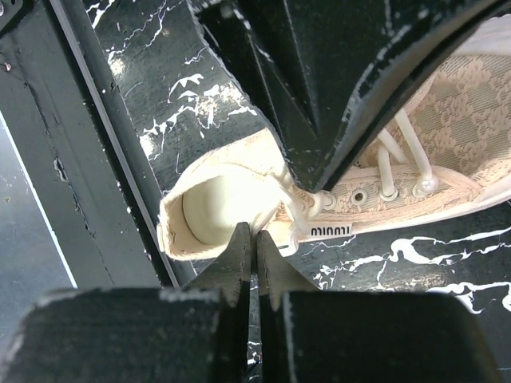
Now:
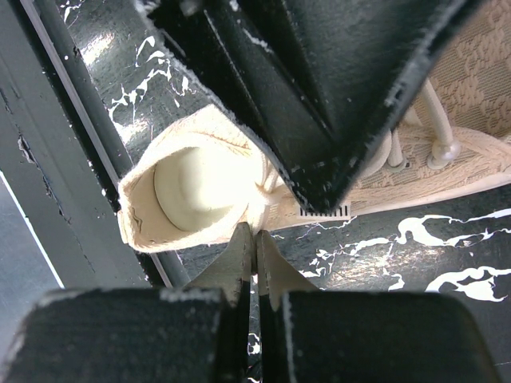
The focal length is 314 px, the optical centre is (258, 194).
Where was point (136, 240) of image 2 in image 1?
[171, 249]
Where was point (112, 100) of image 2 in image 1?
[144, 130]
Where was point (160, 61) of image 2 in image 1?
[189, 99]
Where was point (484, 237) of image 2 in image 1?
[463, 257]
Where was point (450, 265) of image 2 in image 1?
[435, 280]
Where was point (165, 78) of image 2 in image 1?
[193, 113]
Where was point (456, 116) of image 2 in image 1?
[435, 157]
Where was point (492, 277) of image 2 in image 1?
[471, 292]
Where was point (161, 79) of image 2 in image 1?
[189, 114]
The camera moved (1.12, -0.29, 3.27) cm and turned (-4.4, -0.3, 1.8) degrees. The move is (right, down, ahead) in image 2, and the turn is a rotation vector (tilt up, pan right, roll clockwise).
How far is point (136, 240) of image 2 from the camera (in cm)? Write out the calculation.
Same point in image 1: (171, 249)
Lens distortion: small
Corrected for the turn = (171, 249) rotated by (4.4, 0.3, -1.8) degrees = (175, 227)
Shift in x = 175 − 136 = 39 px
Pixels from centre = 175 − 258 = -83 px
Depth = (focal length × move right − pixels from centre × move ahead) / shift = (314 × 1.12 − (-83) × 3.27) / 39 = (351.68 − (-271.41)) / 39 = 623.09 / 39 = 16.0 cm
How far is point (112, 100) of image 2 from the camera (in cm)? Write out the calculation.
Same point in image 1: (144, 130)
Lens distortion: small
Corrected for the turn = (144, 130) rotated by (4.4, 0.3, -1.8) degrees = (141, 108)
Shift in x = 141 − 112 = 29 px
Pixels from centre = 141 − 258 = -117 px
Depth = (focal length × move right − pixels from centre × move ahead) / shift = (314 × 1.12 − (-117) × 3.27) / 29 = (351.68 − (-382.59)) / 29 = 734.27 / 29 = 25.3 cm
